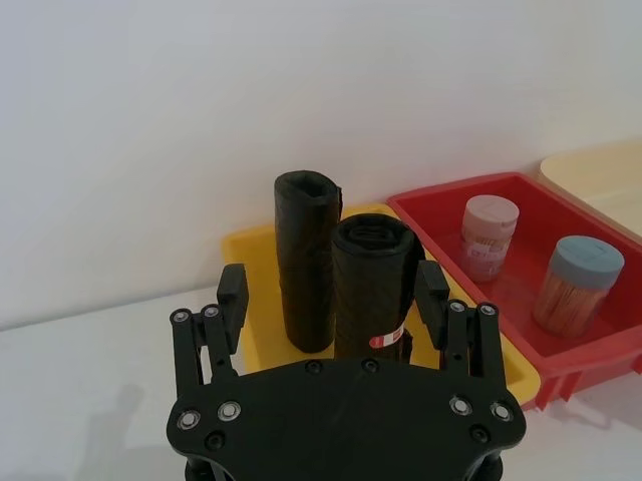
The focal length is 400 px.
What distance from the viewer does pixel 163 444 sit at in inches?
11.45

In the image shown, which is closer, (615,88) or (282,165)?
(282,165)

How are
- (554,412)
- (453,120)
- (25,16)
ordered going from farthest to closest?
(453,120) > (554,412) > (25,16)

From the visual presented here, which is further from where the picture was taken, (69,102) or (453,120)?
(453,120)

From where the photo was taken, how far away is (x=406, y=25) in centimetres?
35.5

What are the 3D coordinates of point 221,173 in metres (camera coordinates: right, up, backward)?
(-0.090, 0.062, -0.358)

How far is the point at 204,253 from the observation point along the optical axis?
398 millimetres

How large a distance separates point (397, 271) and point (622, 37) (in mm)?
461

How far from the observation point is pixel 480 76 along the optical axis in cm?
41.0

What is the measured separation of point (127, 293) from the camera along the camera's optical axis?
1.296ft

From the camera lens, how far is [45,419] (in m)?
0.307

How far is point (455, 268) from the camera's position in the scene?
13.84 inches

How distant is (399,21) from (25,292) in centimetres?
41.6

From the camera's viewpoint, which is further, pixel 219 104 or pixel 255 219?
pixel 255 219

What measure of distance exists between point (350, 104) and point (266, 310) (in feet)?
0.717

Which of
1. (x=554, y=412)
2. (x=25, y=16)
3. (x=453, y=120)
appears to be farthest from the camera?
(x=453, y=120)

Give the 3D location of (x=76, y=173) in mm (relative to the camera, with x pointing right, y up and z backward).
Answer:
(-195, 55, -314)

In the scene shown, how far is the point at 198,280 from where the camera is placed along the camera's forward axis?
0.417 m

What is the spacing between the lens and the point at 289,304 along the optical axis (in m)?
0.325

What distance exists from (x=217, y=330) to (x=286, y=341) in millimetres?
240

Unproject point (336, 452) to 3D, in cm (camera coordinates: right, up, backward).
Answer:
(0.4, -5.5, -10.3)

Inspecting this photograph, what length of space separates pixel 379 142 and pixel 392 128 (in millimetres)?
19

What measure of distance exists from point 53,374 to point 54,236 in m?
0.118
